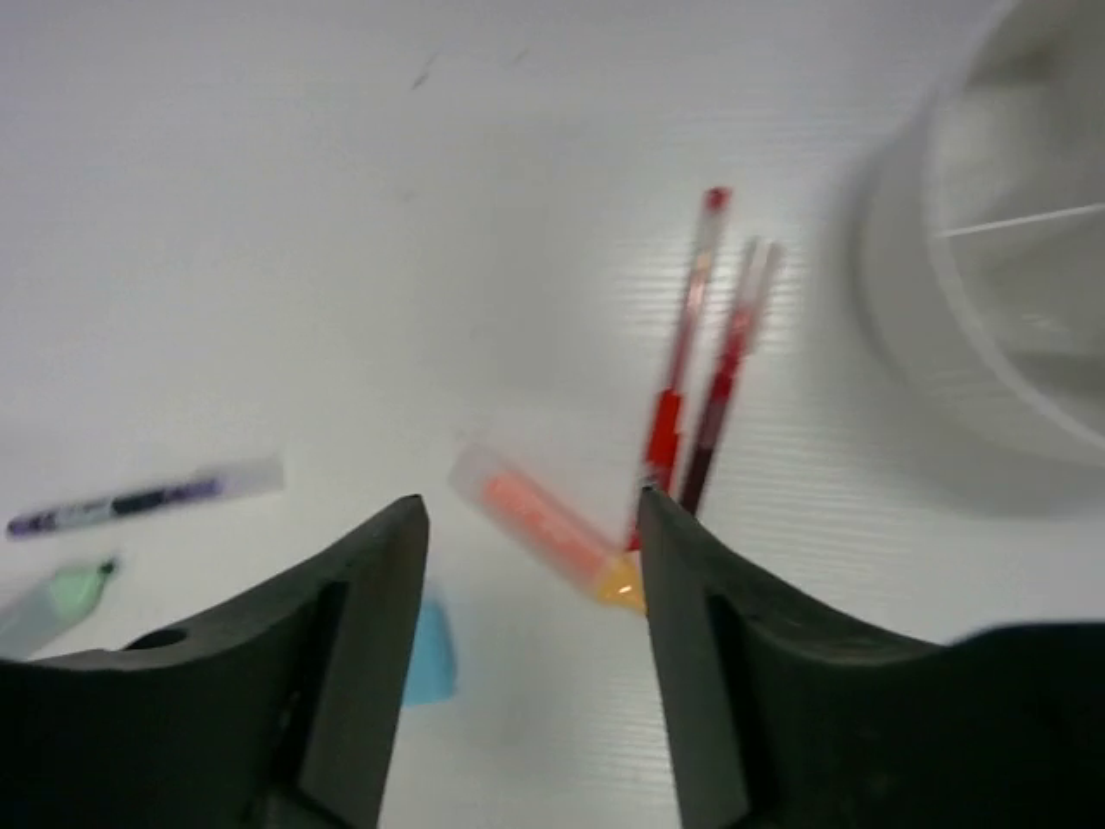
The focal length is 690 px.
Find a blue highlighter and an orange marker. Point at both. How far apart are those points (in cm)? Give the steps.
Blue highlighter: pixel (432, 672), depth ~ 27.7 cm
Orange marker: pixel (593, 562), depth ~ 27.3 cm
Offset in the image plane ~ 8.0 cm
Depth offset = 27.7 - 27.3 = 0.4 cm
Total distance = sqrt(offset in the image plane**2 + depth offset**2) = sqrt(8.0**2 + 0.4**2) = 8.0 cm
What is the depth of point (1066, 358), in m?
0.26
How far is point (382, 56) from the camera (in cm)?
30.1
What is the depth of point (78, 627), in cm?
31.6
